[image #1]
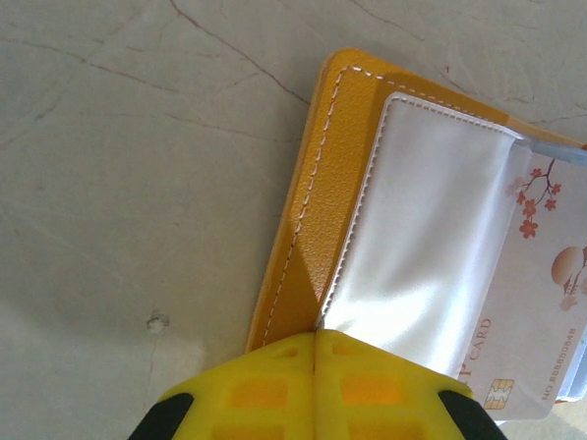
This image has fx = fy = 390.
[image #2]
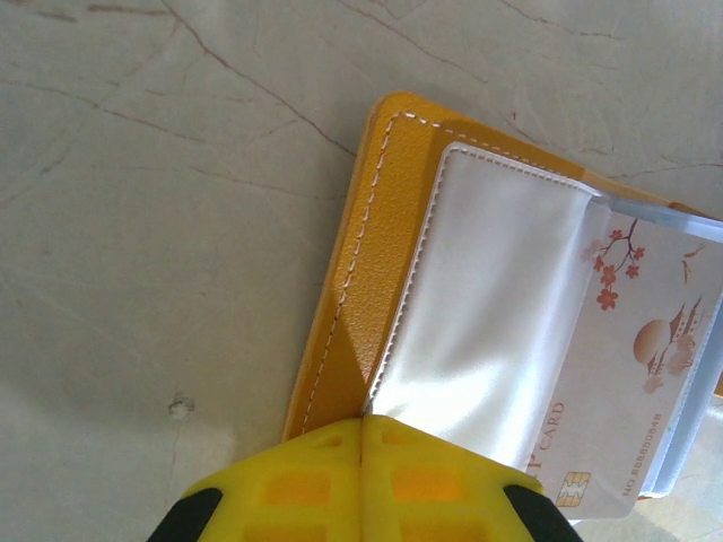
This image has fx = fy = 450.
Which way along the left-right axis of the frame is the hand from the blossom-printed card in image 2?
left

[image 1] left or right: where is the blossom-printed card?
right

